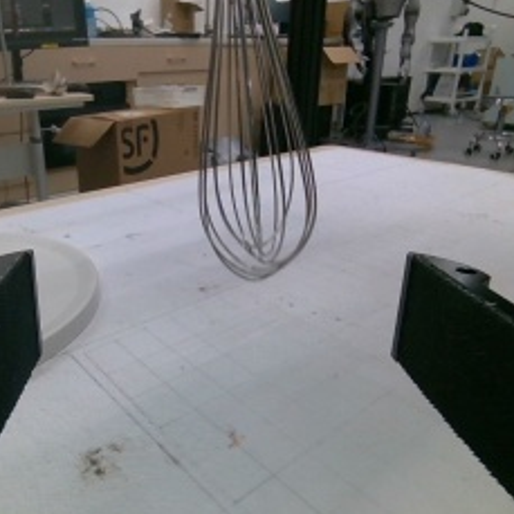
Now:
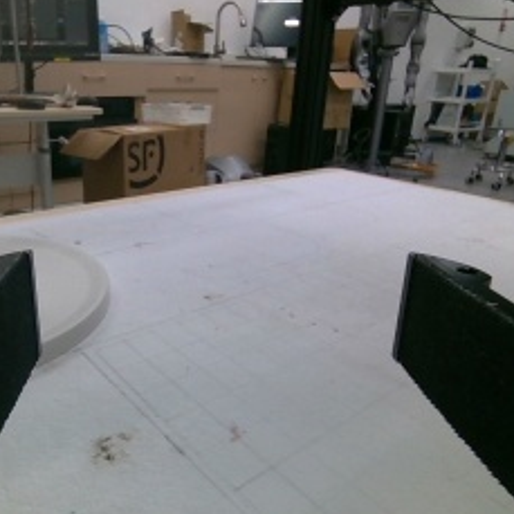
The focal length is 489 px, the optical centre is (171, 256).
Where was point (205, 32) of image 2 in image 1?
[195, 12]
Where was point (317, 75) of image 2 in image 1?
[310, 50]
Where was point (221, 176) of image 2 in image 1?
[216, 158]
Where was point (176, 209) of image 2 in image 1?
[168, 197]
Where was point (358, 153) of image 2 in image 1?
[354, 129]
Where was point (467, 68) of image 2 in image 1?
[463, 36]
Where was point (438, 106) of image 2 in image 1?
[434, 77]
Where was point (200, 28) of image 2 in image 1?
[190, 7]
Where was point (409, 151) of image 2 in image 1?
[406, 124]
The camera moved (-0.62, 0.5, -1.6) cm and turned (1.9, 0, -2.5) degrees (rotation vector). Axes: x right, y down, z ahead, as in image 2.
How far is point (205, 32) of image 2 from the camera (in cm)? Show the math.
Same point in image 1: (195, 12)
Lens distortion: small
Without the rotation = (195, 12) rotated by (-1.9, 0, 2.5) degrees = (205, 33)
Disparity in y = 33 - 32 = 1 px, too small to triangulate
Estimated depth ≈ 335.3 cm
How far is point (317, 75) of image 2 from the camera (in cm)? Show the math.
Same point in image 1: (310, 50)
Lens distortion: small
Without the rotation = (310, 50) rotated by (-1.9, 0, 2.5) degrees = (317, 75)
Disparity in x = 317 - 317 = 0 px, too small to triangulate
Estimated depth ≈ 162.2 cm
